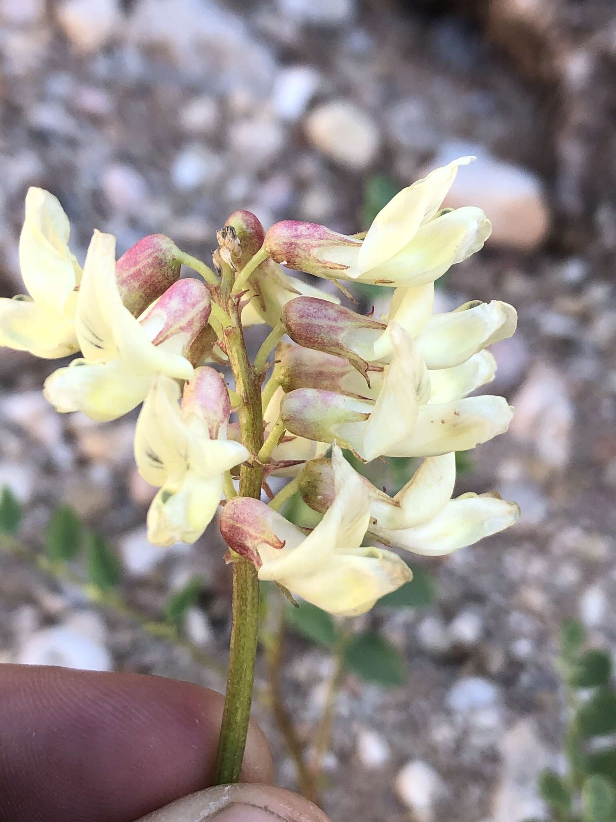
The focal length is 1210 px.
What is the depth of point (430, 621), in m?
0.198
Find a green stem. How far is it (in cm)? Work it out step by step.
Pixel: (242, 568)
Edges: (234, 782), (242, 272)
Size in pixels = sqrt((242 - 234)^2 + (782 - 272)^2) = 510 px
Real size ≈ 4.5 cm
Depth = focal length * real size / size in pixels = 1210 * 4.5 / 510 = 10.7 cm
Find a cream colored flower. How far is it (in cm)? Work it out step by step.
Pixel: (403, 407)
Edges: (283, 419), (503, 399)
Size in pixels = sqrt((503 - 283)^2 + (419 - 399)^2) = 221 px
Real size ≈ 1.9 cm
Depth = focal length * real size / size in pixels = 1210 * 1.9 / 221 = 10.4 cm
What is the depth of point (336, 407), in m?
0.102
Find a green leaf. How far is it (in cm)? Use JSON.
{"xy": [413, 592], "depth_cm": 15.5}
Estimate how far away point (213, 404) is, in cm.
9.9
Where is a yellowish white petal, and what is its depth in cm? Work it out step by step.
Pixel: (454, 525)
Edges: (385, 543), (518, 507)
Size in pixels = sqrt((518 - 385)^2 + (543 - 507)^2) = 138 px
Real size ≈ 1.2 cm
Depth = focal length * real size / size in pixels = 1210 * 1.2 / 138 = 10.5 cm
